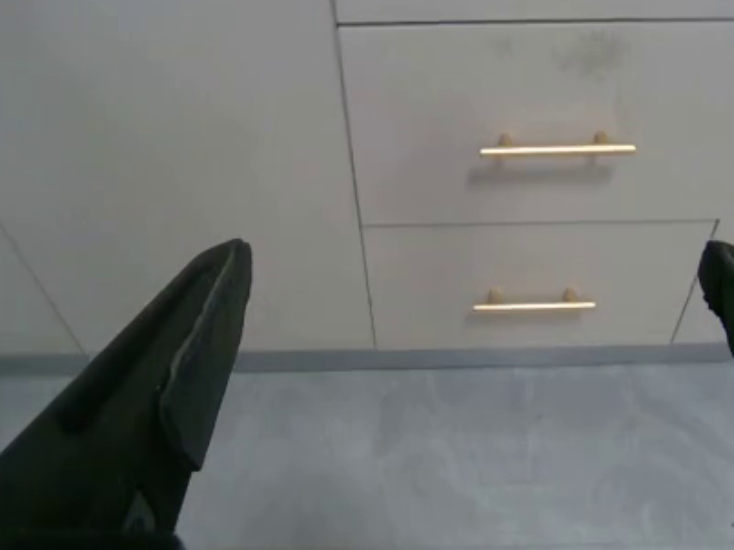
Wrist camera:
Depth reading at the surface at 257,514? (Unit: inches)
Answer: 30.2 in
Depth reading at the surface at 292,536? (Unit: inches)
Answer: 29.2 in
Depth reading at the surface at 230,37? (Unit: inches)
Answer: 20.9 in
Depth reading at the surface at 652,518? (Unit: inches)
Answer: 27.4 in
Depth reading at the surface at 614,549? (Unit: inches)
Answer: 26.8 in
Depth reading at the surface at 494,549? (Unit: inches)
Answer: 27.5 in
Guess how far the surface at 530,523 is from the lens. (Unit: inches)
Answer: 28.0 in
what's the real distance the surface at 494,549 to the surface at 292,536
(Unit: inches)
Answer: 9.6 in
